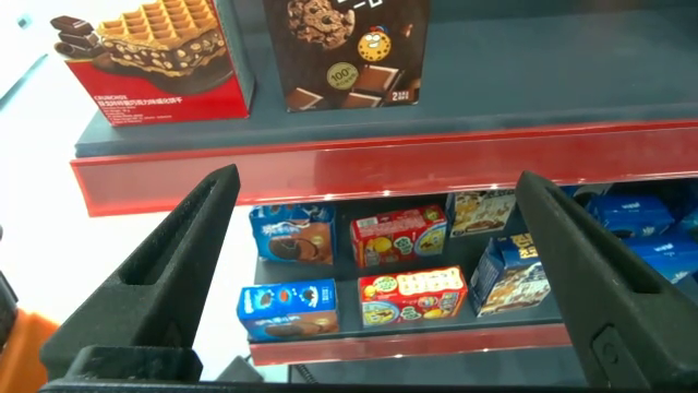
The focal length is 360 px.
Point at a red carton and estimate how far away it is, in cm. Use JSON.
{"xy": [396, 236], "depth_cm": 52.3}
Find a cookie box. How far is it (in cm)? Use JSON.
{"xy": [416, 295], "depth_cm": 45.5}
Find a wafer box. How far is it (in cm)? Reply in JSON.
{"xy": [151, 52], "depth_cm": 18.3}
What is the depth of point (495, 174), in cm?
22.5
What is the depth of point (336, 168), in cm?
21.3
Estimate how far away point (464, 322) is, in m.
0.494
